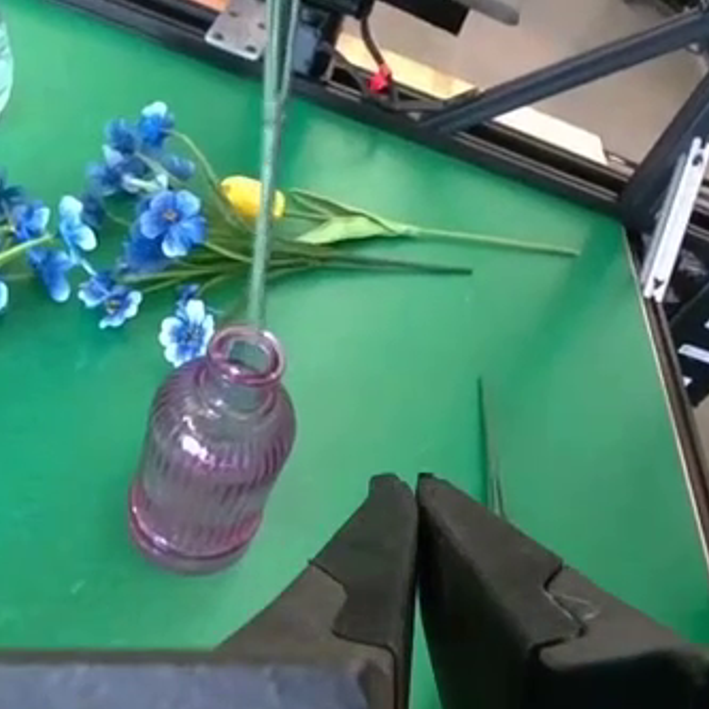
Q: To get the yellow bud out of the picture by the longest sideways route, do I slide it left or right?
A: Right.
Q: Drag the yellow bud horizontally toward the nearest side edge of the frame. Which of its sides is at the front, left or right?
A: Left.
